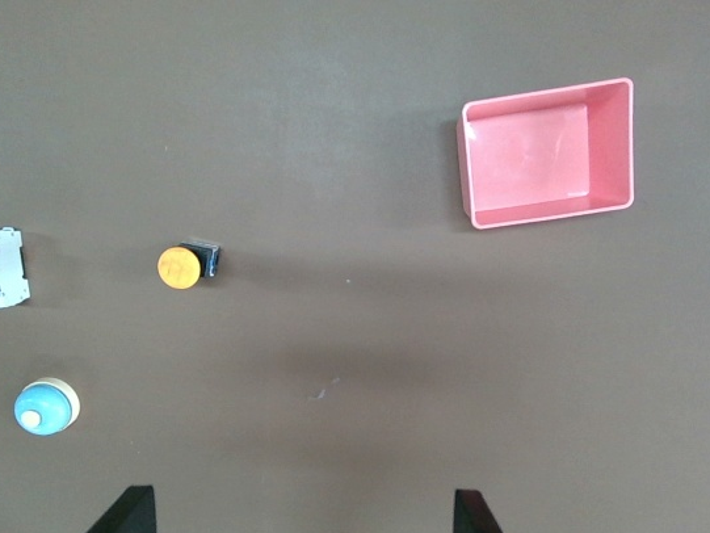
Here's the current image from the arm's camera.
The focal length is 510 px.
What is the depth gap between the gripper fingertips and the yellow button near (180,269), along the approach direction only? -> Approximately 30.9 cm.
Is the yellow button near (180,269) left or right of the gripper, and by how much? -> Left: 13.4 cm.
